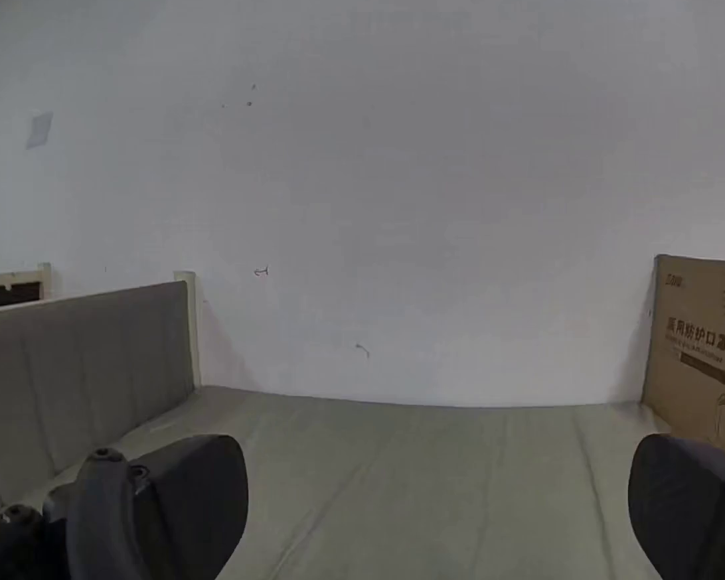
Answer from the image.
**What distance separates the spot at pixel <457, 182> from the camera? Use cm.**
103.7cm

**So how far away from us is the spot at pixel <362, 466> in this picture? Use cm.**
78.3cm

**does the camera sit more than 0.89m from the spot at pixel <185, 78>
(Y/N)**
Y

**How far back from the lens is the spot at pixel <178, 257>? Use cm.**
124.1cm

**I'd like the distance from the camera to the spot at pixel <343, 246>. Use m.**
1.125m

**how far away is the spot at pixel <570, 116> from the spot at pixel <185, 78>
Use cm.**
133.8cm

